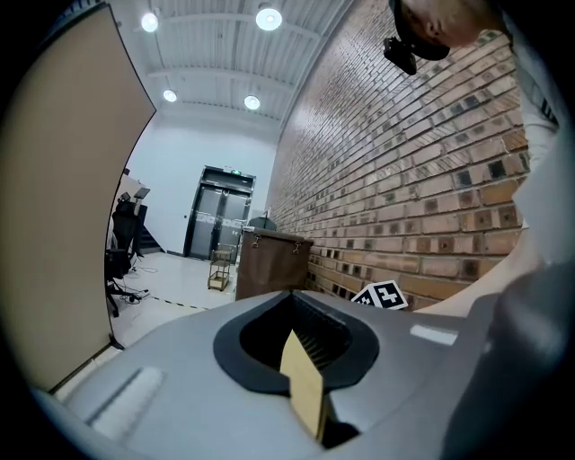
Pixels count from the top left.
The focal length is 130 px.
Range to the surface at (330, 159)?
The surface at (330, 159) sits about 0.951 metres away.
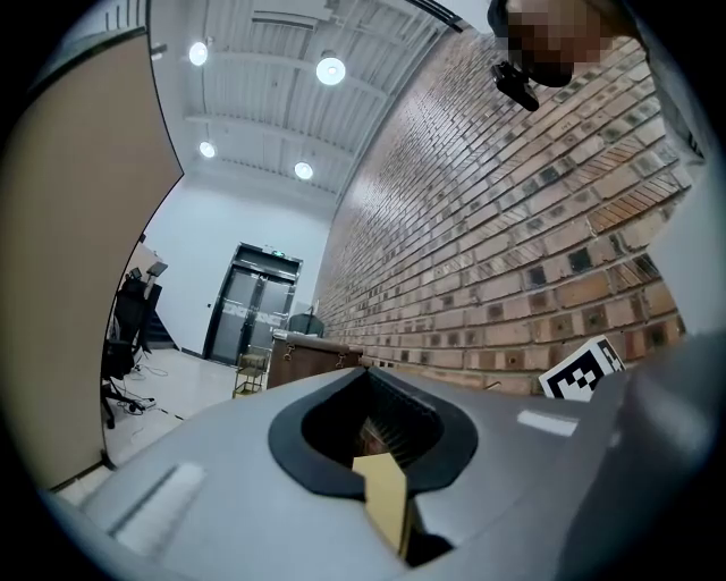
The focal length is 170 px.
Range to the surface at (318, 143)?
The surface at (318, 143) sits about 3.767 metres away.
